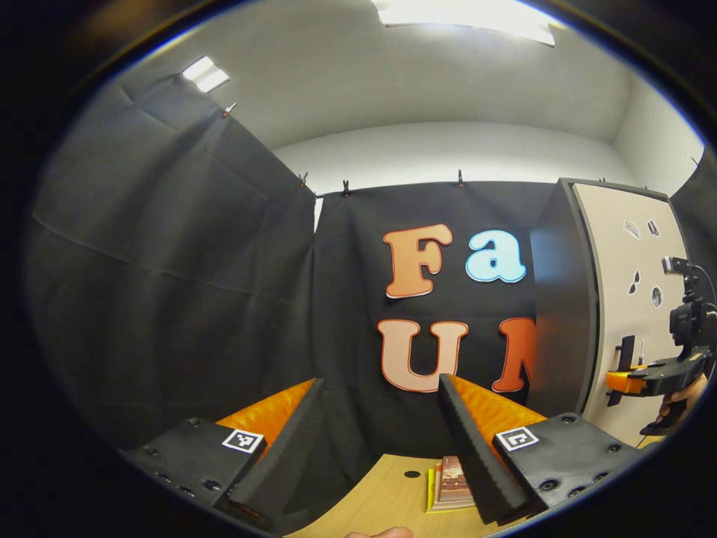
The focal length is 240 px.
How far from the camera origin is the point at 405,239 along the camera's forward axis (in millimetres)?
927

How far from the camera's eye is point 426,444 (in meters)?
0.647

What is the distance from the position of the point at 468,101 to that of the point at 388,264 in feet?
6.059

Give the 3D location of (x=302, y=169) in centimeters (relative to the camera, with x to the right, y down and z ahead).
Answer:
(-55.9, -109.1, 209.0)

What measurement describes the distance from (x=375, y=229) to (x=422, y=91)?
1.627 meters

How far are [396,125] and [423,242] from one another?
1772 mm

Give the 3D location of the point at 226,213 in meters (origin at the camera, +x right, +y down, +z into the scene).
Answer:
(-0.366, -0.171, 0.569)

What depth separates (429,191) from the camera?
98.7 cm

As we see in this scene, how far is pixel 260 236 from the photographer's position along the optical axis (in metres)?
0.711

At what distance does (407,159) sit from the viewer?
1748 mm

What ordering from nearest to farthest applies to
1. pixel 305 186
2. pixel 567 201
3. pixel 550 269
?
pixel 567 201, pixel 550 269, pixel 305 186

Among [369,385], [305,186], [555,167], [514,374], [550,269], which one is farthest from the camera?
[555,167]

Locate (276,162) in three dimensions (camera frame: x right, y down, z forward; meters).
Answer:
(-0.312, -0.444, 0.768)

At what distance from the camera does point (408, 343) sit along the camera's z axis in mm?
785

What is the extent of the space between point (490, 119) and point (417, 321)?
215.3 centimetres

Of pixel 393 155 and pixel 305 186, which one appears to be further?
pixel 393 155

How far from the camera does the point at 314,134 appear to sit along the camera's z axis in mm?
2158

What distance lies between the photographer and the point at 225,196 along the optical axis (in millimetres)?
558

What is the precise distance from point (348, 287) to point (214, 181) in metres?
0.647

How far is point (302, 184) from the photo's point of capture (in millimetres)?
948

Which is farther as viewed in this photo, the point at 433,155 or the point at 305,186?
the point at 433,155

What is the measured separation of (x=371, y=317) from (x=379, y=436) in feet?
1.943

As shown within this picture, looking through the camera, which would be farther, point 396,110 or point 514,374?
point 396,110
